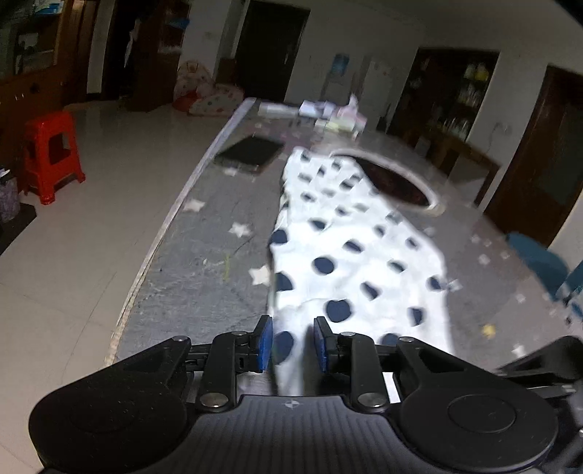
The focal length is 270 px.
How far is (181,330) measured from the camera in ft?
0.548

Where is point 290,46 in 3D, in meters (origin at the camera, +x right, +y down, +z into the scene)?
(-0.040, -3.620, 3.637)

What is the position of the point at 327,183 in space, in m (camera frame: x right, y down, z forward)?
(0.052, -0.109, 0.396)

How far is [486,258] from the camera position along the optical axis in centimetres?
39.5

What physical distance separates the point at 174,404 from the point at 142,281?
0.531 feet

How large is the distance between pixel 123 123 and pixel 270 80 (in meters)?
2.770

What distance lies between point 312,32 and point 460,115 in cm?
285.8

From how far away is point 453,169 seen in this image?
2.748m

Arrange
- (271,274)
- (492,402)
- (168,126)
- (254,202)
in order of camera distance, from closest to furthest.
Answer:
(492,402) → (271,274) → (254,202) → (168,126)

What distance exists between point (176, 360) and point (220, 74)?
4550mm

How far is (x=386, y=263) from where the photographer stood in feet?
0.876

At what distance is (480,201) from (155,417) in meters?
3.029

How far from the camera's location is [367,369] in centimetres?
7.7

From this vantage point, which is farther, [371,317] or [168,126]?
[168,126]

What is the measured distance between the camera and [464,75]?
2452mm

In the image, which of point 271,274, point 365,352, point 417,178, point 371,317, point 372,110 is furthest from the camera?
point 372,110

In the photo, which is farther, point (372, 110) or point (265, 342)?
point (372, 110)

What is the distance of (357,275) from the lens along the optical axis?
240mm

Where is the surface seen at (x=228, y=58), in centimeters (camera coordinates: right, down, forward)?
(-106.4, -325.7, 348.8)

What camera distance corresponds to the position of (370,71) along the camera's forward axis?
3.549 m

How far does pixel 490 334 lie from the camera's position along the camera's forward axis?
9.50 inches

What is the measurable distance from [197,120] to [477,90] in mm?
3459

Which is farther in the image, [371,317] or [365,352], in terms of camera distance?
[371,317]
